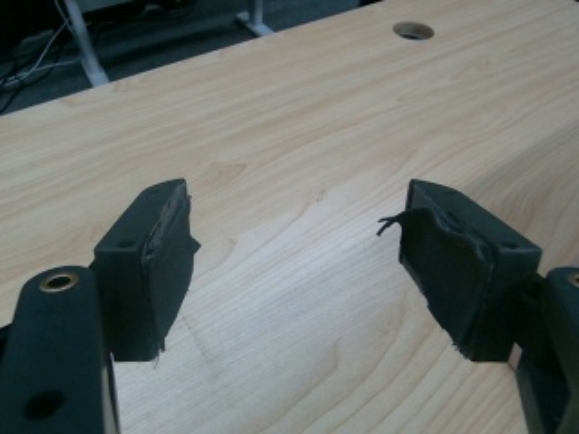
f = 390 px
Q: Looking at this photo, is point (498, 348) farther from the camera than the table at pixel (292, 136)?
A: No.
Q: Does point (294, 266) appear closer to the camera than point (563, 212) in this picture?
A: Yes.
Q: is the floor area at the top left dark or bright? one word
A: Dark
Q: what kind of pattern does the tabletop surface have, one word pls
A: Woodgrain
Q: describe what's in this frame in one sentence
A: Two dark gripper fingers with worn, frayed pads are held open over a bare light wood-look tabletop, with a round hole near the far edge and metal legs and cables on the floor behind.
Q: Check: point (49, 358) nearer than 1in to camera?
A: No.
